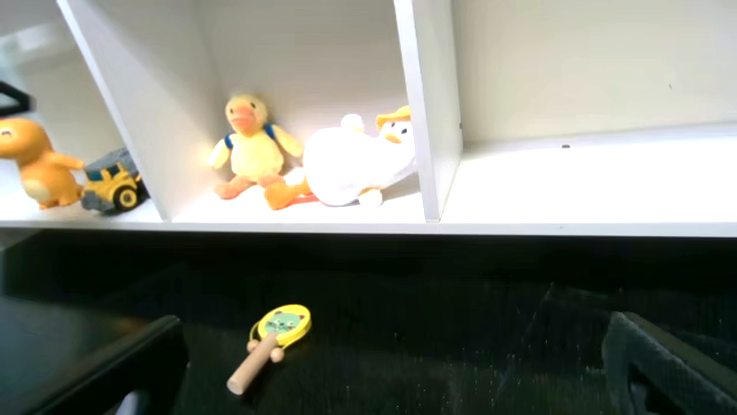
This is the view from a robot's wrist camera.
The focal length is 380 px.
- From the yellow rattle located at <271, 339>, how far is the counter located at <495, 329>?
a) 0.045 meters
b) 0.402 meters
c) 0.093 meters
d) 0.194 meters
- d) 0.194 meters
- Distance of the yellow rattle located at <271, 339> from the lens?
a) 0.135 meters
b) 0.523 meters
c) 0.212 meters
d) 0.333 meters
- d) 0.333 meters
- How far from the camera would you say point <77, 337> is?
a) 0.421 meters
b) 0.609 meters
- a) 0.421 meters
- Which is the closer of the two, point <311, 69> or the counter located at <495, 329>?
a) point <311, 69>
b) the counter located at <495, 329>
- b) the counter located at <495, 329>
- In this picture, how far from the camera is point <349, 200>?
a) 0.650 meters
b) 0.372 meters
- b) 0.372 meters
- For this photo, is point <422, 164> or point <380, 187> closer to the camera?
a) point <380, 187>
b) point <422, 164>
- b) point <422, 164>
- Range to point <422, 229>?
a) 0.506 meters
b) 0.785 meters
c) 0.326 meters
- c) 0.326 meters
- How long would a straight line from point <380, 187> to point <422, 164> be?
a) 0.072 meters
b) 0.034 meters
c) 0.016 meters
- a) 0.072 meters
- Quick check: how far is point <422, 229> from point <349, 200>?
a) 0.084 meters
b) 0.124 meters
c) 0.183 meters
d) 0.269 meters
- a) 0.084 meters
